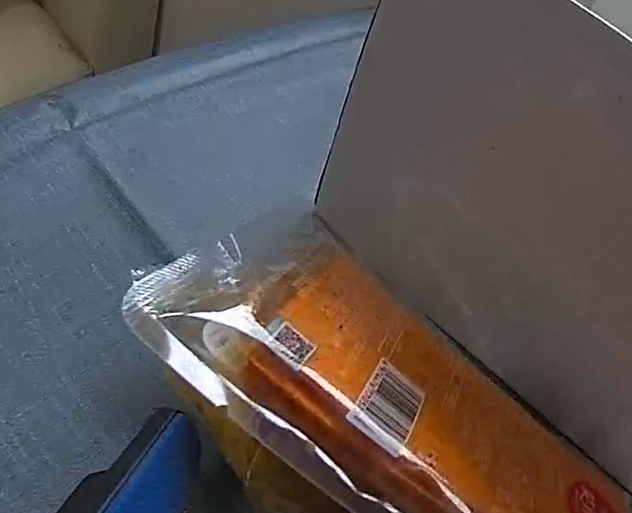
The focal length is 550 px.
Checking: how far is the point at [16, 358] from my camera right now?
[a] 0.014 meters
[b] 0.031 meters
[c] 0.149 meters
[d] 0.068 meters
c
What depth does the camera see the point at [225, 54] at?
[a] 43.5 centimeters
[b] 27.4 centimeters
b
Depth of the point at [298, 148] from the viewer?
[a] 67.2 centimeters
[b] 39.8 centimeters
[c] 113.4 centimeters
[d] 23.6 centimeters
d
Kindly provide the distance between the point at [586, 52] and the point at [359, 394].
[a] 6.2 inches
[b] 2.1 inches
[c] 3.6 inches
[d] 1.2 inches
c
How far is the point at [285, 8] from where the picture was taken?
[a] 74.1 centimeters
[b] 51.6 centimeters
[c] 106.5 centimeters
b
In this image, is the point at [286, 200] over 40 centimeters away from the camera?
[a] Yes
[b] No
b
